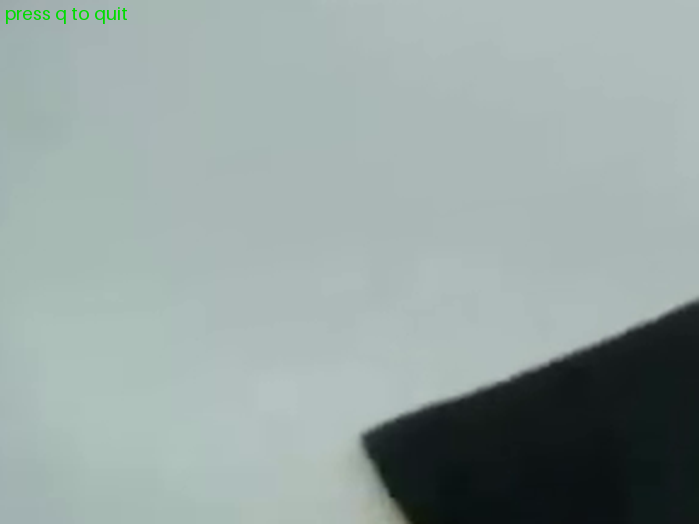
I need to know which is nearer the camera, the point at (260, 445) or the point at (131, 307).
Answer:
The point at (260, 445).
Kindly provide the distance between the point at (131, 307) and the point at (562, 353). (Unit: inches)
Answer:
About 5.5 inches.
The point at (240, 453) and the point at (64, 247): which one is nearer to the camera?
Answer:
The point at (240, 453).
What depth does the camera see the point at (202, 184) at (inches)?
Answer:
About 7.7 inches.
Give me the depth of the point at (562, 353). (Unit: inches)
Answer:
About 5.4 inches.
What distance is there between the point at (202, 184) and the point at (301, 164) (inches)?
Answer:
About 1.6 inches.
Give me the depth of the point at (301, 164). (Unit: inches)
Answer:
About 7.7 inches.
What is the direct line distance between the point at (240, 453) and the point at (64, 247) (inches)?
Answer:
About 4.8 inches.
